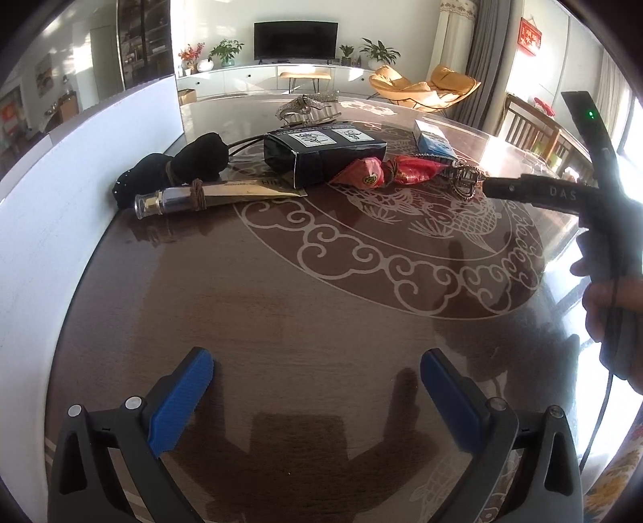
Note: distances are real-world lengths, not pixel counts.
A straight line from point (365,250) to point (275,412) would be 115 mm long.
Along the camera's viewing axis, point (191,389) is 82 mm out.
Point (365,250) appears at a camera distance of 164 mm.
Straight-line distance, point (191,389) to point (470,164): 393 mm.
